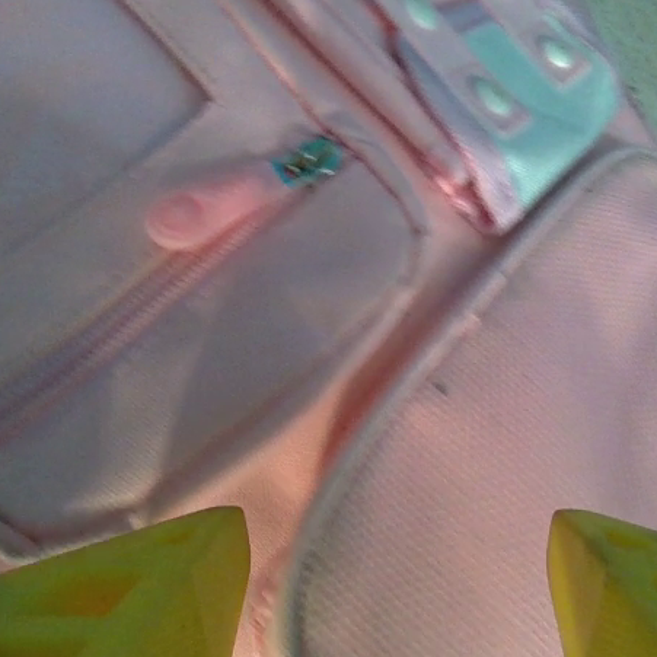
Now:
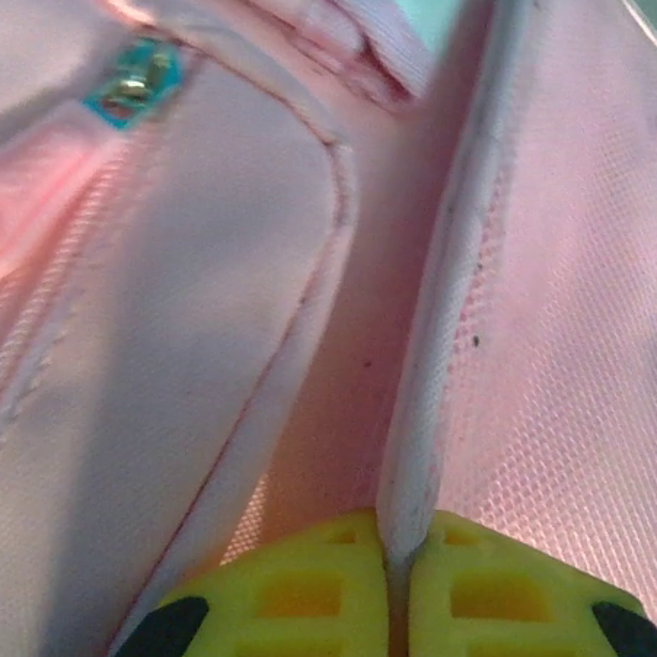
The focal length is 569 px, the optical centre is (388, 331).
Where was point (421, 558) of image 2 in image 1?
on the gripper
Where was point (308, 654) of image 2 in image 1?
on the gripper
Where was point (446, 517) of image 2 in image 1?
on the gripper
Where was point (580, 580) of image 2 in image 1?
on the gripper
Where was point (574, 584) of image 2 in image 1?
on the gripper
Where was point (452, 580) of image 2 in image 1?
on the gripper
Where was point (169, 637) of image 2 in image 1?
on the gripper
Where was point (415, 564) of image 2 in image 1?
on the gripper
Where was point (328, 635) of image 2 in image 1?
on the gripper
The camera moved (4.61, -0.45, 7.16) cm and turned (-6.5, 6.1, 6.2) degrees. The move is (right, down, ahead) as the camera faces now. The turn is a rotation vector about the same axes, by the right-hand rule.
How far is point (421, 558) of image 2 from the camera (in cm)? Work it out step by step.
Same point in image 1: it moves with the camera, so can't triangulate
Depth ≈ 7.3 cm
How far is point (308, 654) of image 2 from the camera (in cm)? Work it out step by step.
Same point in image 1: it moves with the camera, so can't triangulate
Depth ≈ 5.8 cm
